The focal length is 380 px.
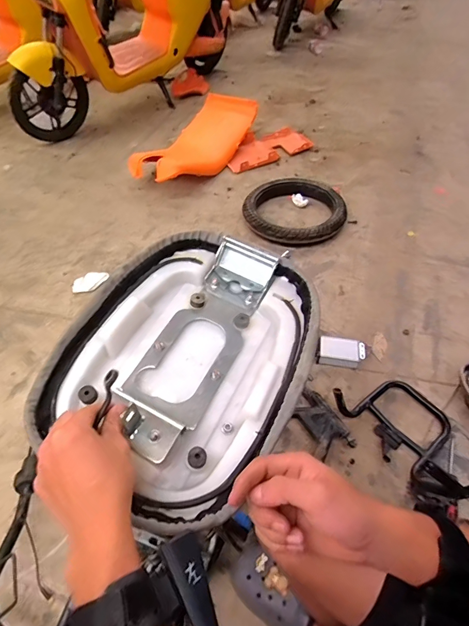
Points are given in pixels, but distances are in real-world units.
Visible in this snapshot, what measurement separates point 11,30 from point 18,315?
1805mm

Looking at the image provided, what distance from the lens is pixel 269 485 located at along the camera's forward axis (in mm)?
321

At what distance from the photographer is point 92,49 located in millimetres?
1617

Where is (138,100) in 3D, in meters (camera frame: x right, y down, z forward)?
(-0.556, -1.226, 2.143)

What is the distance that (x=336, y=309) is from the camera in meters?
1.128

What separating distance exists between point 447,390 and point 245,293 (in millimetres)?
681

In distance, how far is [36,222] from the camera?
1422 mm

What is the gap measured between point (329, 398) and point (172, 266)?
593mm

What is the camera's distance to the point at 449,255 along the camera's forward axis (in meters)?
1.276

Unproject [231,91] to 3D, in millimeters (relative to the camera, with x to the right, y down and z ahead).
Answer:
(-21, -1389, 2341)

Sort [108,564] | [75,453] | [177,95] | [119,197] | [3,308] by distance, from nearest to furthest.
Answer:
[108,564], [75,453], [3,308], [119,197], [177,95]

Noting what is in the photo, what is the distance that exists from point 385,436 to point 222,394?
565mm

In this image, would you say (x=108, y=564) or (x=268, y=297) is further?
(x=268, y=297)

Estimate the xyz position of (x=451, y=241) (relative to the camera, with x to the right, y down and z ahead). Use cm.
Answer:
(74.7, -24.5, 131.8)

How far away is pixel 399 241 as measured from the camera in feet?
4.321

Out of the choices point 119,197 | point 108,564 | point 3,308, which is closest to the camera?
point 108,564

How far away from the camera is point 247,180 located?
1.555 meters

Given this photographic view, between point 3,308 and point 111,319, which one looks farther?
point 3,308

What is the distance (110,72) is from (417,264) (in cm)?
159.4

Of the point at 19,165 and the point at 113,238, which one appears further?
the point at 19,165

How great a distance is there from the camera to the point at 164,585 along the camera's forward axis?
27.8 centimetres

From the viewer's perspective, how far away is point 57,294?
1.185 meters

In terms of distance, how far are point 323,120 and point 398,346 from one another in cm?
150.9
